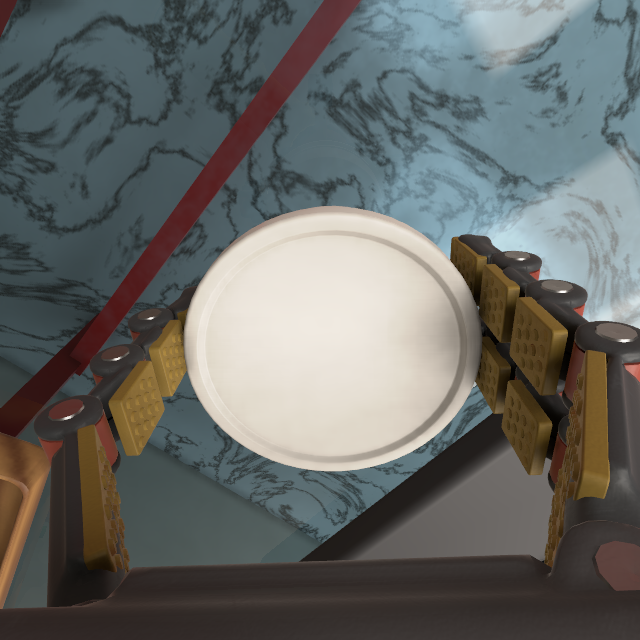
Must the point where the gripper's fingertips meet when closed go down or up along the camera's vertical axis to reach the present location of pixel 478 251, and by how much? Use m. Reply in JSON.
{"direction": "up", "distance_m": 0.019}

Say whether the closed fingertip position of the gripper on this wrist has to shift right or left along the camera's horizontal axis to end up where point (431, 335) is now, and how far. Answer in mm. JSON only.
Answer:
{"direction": "right", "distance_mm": 33}

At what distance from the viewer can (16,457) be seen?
306mm

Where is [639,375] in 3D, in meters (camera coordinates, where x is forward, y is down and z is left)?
(0.092, 0.011, -0.066)

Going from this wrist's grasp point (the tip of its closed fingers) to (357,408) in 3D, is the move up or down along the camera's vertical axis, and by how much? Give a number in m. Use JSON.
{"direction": "down", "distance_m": 0.036}

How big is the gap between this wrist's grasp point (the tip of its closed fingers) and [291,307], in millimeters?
29

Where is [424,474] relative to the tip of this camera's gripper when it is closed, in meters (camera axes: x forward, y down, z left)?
(0.152, 0.115, -0.072)

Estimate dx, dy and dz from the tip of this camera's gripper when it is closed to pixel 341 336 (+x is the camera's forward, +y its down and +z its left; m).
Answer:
(-0.022, 0.009, -0.003)

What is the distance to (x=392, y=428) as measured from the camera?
0.164 metres

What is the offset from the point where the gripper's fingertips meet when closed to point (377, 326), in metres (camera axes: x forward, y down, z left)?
(-0.024, 0.006, -0.015)

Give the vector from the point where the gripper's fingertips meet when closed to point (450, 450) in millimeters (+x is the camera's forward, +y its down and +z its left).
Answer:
(146, 96, -89)

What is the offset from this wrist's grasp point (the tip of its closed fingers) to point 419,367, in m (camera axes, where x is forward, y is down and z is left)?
(-0.017, 0.020, -0.030)

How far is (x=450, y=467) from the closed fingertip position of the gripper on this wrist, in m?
0.192

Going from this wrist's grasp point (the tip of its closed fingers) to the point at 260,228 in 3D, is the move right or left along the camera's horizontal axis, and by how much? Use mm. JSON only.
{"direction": "left", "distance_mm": 21}

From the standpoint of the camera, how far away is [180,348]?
0.489 ft

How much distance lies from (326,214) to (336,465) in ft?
0.315

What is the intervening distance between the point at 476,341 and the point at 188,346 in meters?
0.095

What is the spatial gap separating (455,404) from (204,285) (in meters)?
0.095

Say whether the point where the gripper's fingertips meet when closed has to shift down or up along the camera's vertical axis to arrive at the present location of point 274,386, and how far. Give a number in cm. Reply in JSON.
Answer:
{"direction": "down", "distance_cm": 2.7}

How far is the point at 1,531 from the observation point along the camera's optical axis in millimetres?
361
